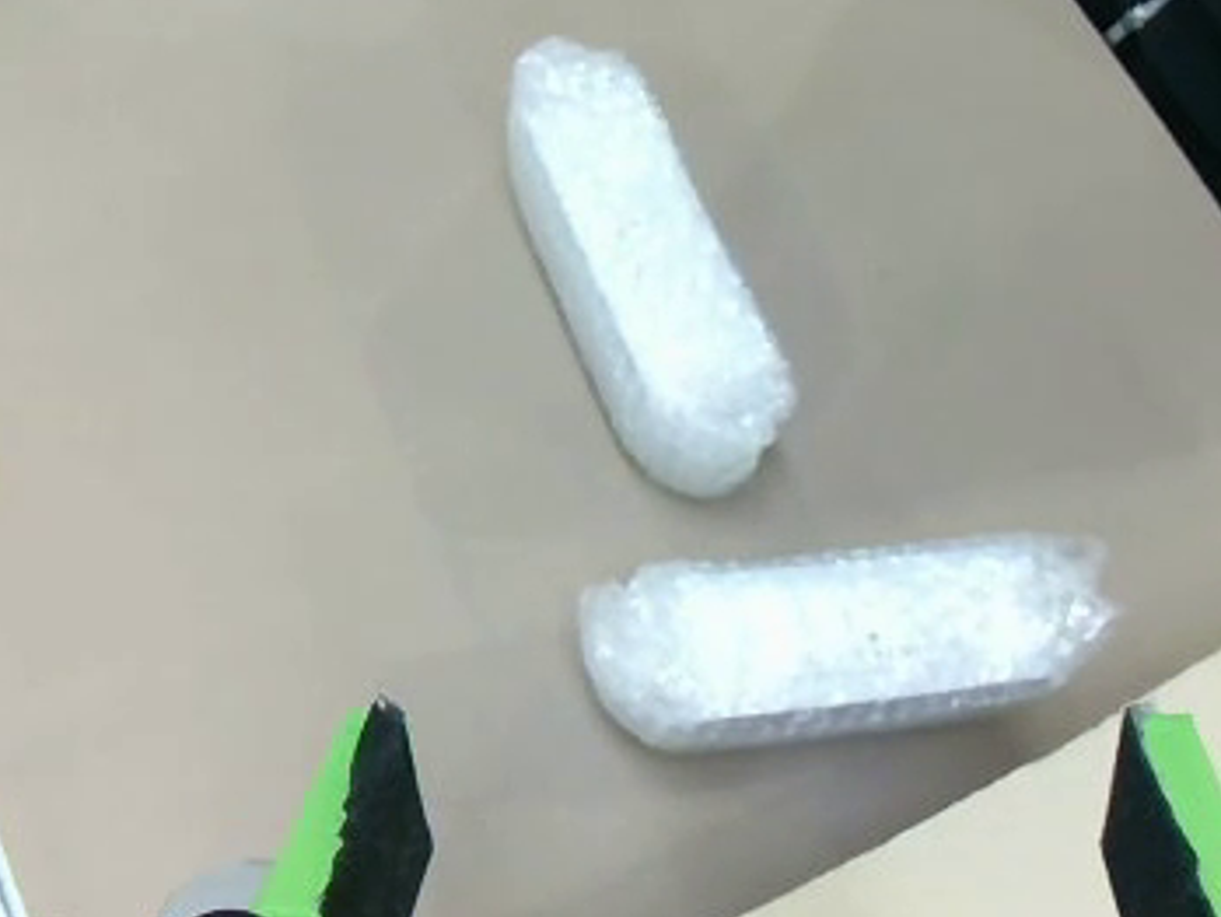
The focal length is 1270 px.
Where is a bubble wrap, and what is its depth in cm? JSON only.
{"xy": [683, 362], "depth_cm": 42.9}
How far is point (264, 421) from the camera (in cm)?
48.1
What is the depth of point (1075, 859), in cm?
33.1
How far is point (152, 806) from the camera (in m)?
0.418
